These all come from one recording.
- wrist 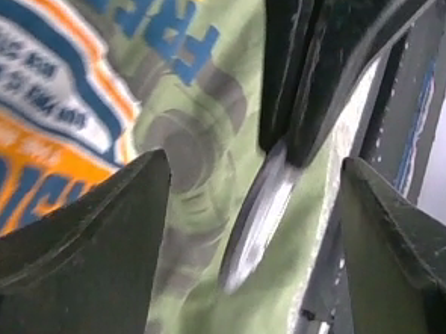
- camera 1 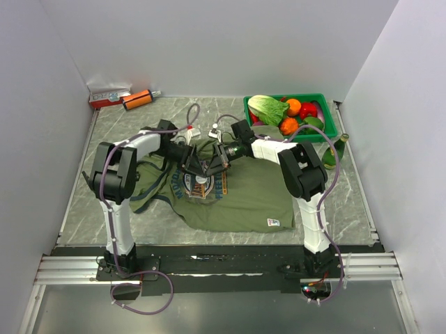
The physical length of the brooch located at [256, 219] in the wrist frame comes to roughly 33 mm.
